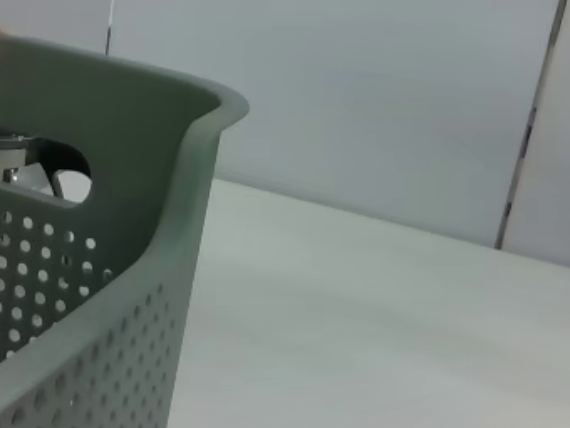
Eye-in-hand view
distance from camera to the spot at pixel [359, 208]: 0.910 metres
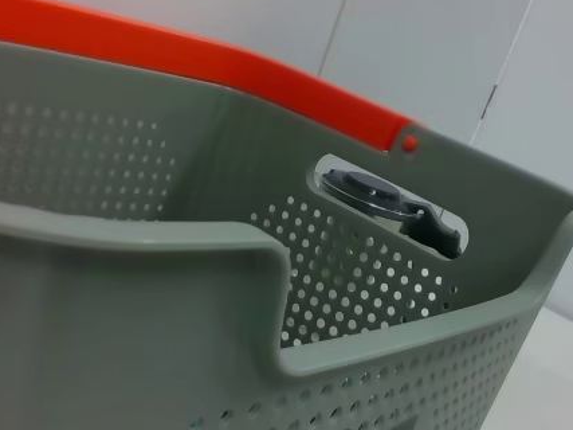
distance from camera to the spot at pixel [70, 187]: 0.455 metres
